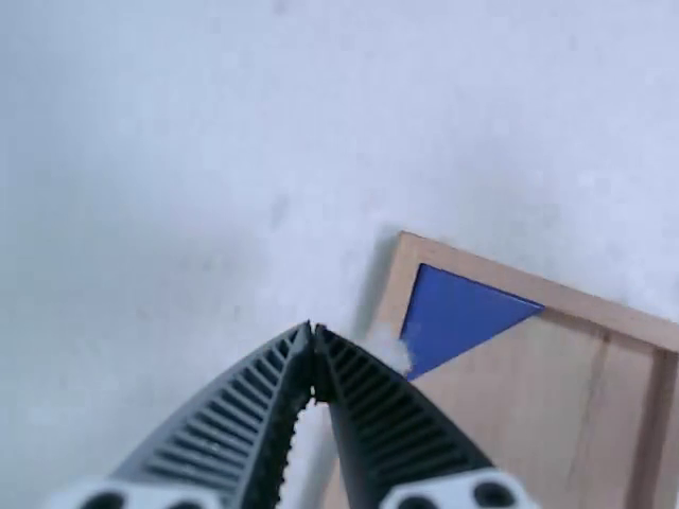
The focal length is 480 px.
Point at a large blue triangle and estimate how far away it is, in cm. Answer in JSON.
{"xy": [456, 313], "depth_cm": 17.4}
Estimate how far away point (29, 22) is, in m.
0.179
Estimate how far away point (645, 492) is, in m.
0.170
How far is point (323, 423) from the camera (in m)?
0.167
